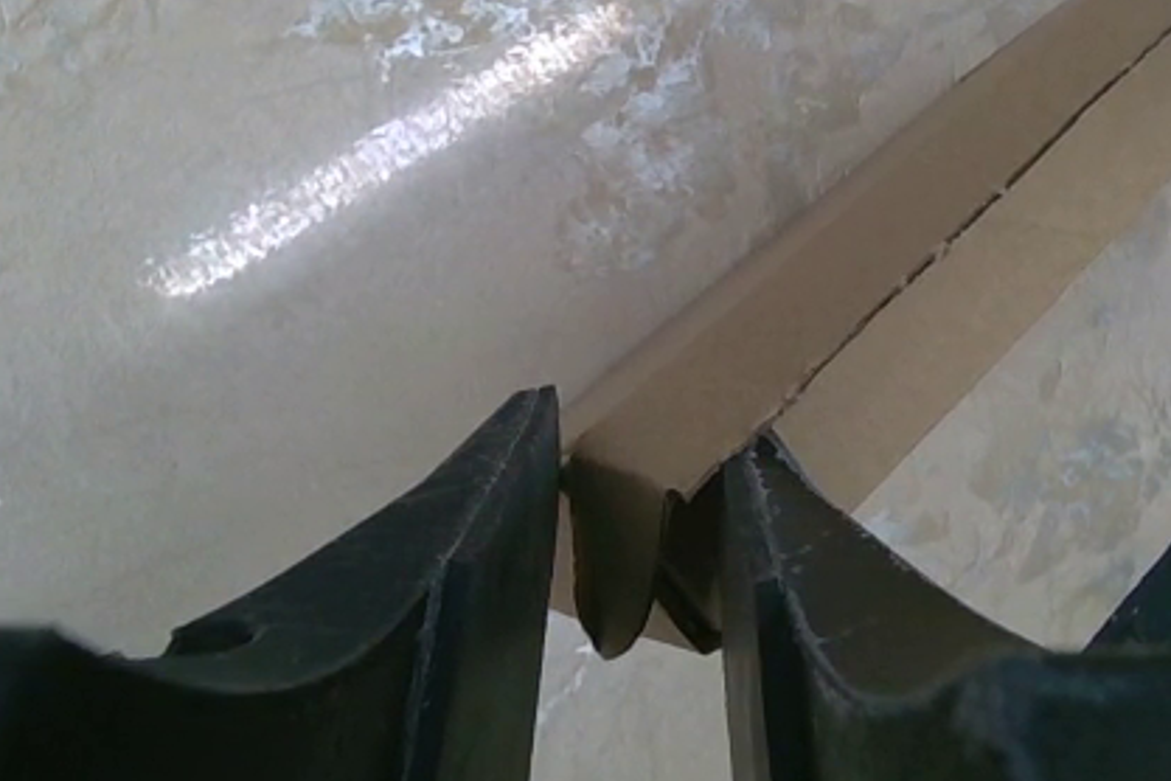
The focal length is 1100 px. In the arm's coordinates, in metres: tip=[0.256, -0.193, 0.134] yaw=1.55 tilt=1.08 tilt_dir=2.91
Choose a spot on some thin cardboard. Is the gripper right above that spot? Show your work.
Thin cardboard: pixel (855, 327)
Spot straight below the gripper: (634, 417)
Gap right in the picture ~ 0.029 m
Gap up in the picture ~ 0.013 m
Picture right, in the arm's axes = (cos(yaw), sin(yaw)) = (cos(1.55), sin(1.55)) = (0.021, 1.000)
Picture up, in the arm's axes = (-sin(yaw), cos(yaw)) = (-1.000, 0.021)
Move = gap right * picture right + gap up * picture up = 0.029 * (0.021, 1.000) + 0.013 * (-1.000, 0.021) = (-0.012, 0.029) m
Goal = tip + move = (0.256, -0.193) + (-0.012, 0.029) = (0.244, -0.164) m
Length of the move = sqrt((-0.012)**2 + 0.029**2) = 0.031 m
Lined up (within 0.02 m)? 0.031 >= 0.02, so no
